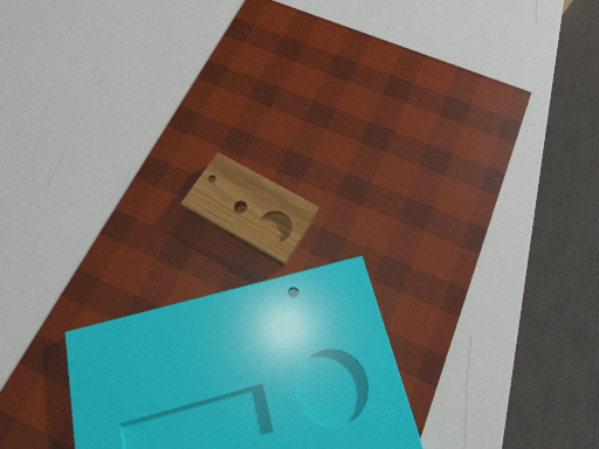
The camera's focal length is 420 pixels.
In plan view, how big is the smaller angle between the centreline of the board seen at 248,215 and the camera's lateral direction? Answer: ~30°
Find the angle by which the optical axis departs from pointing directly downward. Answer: ~18°
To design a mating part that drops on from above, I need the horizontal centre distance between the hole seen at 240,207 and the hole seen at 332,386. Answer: ~120 mm
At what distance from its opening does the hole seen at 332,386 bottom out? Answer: ~4 mm
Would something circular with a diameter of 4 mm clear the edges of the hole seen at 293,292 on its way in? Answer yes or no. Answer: Yes
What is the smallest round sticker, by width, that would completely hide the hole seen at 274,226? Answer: ~21 mm
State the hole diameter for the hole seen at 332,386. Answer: ~41 mm
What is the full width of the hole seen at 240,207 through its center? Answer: ~9 mm
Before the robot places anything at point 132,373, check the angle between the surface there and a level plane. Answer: ~0°
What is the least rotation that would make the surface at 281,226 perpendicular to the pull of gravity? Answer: ~0°
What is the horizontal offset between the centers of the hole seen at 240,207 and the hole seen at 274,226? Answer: ~26 mm
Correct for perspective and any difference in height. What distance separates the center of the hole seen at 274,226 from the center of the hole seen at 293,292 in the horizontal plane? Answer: ~42 mm
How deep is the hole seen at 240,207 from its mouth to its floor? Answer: ~9 mm
